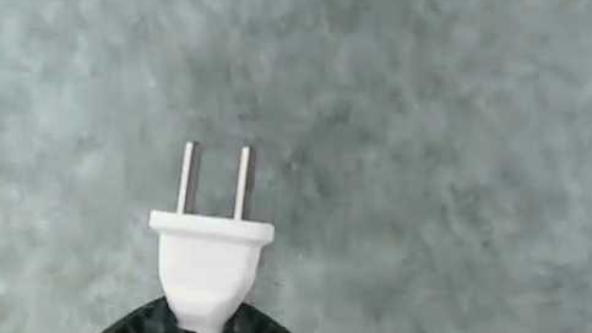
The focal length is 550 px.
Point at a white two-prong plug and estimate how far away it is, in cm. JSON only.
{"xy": [207, 256], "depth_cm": 11.5}
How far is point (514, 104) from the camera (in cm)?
12.8
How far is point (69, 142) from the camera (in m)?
0.14
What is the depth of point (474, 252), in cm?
13.6
